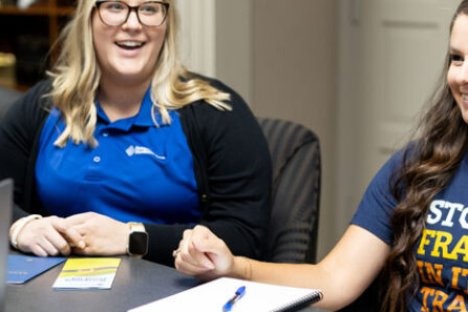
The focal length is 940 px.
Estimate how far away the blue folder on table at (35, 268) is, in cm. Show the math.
Edges: (7, 256), (65, 260)
Real size ≈ 10.8 cm
Apparent size = √((65 - 7)² + (260 - 256)²) = 58 px
Depth = focal length · real size / apparent size = 940 · 10.8 / 58 = 175.0 cm
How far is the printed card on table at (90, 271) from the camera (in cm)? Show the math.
Edges: (52, 286), (121, 259)
Real size ≈ 13.4 cm
Apparent size = √((121 - 52)² + (286 - 259)²) = 74 px
Depth = focal length · real size / apparent size = 940 · 13.4 / 74 = 170.2 cm
